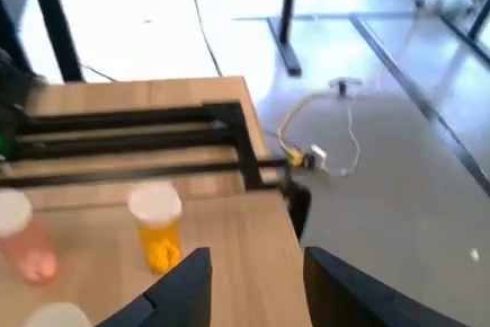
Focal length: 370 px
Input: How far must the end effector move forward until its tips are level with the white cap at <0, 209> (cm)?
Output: 7.4
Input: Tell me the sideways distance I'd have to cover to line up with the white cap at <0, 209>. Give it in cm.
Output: left 12.6
